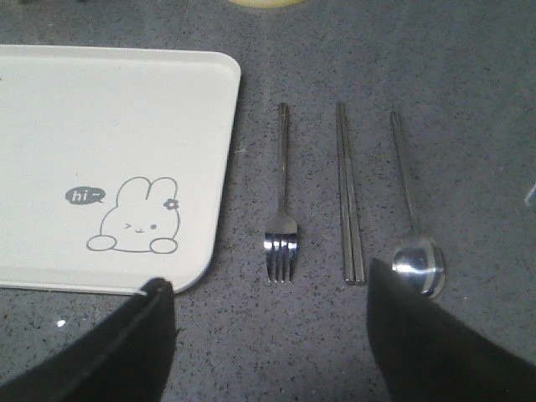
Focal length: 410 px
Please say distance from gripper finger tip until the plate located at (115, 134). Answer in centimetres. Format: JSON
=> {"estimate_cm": 30.9}
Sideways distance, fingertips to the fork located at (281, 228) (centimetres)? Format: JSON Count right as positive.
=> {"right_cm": 0.8}
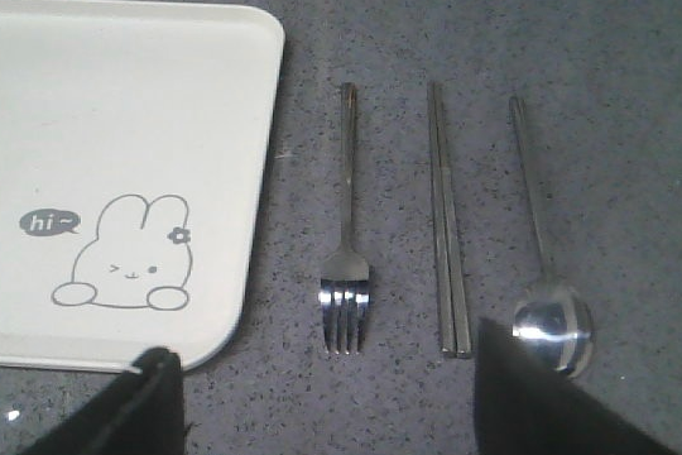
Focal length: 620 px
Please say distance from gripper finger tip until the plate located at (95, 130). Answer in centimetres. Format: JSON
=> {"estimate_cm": 30.9}
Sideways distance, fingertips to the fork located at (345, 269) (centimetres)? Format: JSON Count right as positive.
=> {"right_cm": 0.8}
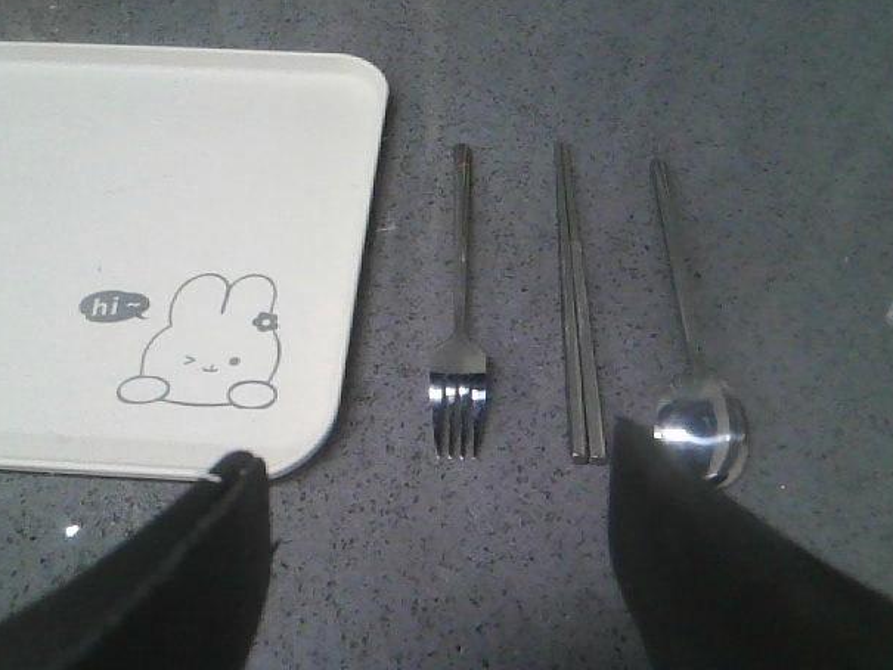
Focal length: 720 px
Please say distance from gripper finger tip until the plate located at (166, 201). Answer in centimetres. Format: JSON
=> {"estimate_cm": 30.8}
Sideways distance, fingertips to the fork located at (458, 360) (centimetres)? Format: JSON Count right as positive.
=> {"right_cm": 0.8}
